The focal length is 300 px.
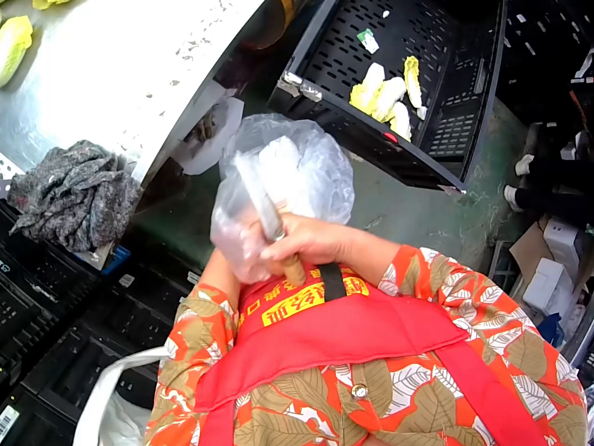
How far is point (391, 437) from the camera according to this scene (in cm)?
14.7

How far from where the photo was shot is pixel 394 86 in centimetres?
62.2

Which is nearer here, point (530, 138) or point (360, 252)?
point (360, 252)

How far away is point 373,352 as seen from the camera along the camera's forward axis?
0.21 metres

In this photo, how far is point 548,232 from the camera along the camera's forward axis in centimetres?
112.3

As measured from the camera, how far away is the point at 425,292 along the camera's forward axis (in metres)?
0.33

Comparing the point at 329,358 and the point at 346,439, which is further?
the point at 329,358

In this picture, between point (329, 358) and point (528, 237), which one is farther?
point (528, 237)

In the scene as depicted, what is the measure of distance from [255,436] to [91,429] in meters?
0.17

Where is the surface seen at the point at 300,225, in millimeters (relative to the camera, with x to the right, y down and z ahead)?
(4, 3, 352)

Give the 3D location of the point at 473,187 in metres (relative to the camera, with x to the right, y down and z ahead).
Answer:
(0.900, -0.171, 1.318)

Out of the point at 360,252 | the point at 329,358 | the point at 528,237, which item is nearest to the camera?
the point at 329,358

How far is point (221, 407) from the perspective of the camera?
0.657 feet

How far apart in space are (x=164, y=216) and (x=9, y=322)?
76.0 cm

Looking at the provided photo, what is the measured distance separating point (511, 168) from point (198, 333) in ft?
5.45

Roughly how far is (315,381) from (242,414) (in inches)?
2.50

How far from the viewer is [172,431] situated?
0.637ft

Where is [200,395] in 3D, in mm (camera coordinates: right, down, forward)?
(-82, 156, 226)

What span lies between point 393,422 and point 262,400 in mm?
99

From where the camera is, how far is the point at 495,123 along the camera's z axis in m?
1.21

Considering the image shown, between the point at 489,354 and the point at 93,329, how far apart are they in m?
0.61

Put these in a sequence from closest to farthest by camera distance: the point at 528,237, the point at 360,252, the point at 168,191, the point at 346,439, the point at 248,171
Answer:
the point at 346,439 → the point at 248,171 → the point at 360,252 → the point at 168,191 → the point at 528,237

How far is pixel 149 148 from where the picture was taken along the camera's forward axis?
0.37 meters
